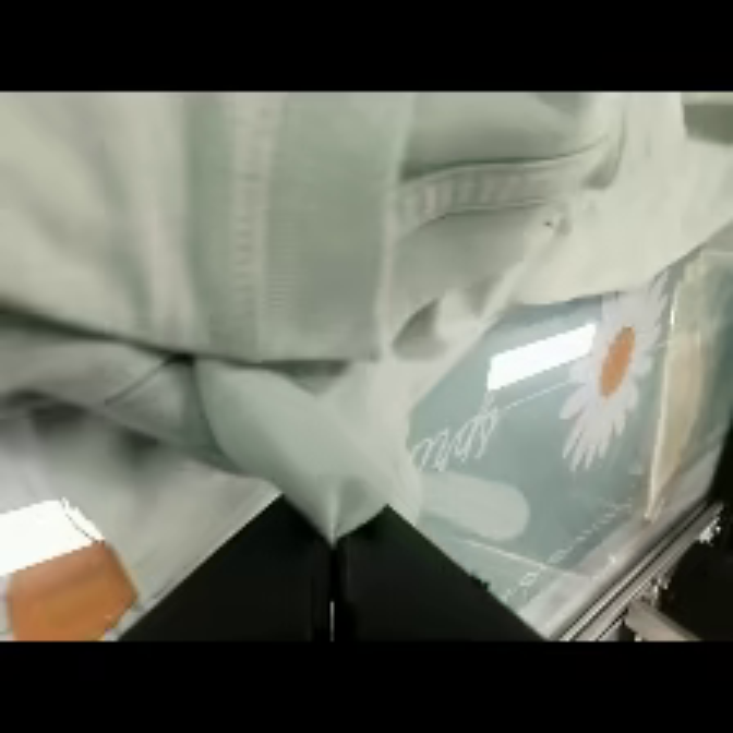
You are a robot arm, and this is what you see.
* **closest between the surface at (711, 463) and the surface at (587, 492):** surface at (587, 492)
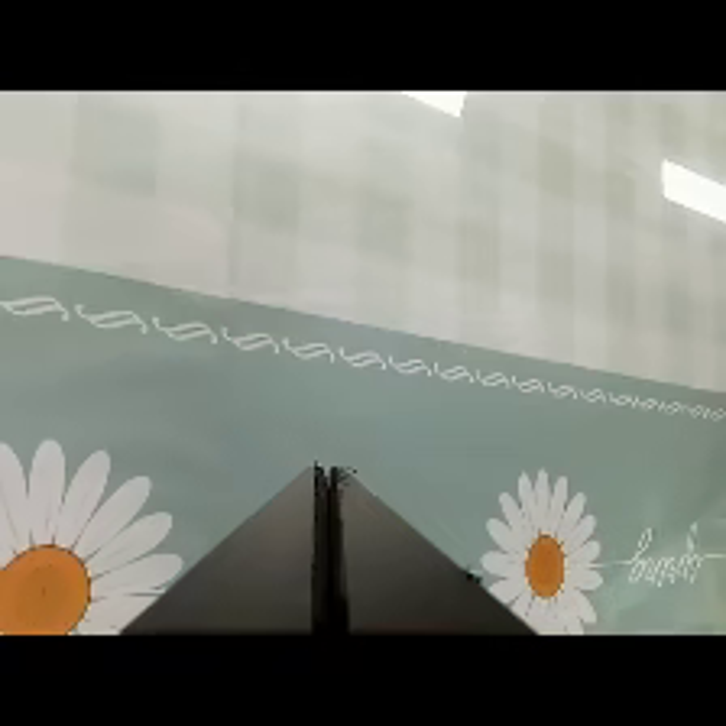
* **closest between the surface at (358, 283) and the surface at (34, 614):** surface at (34, 614)
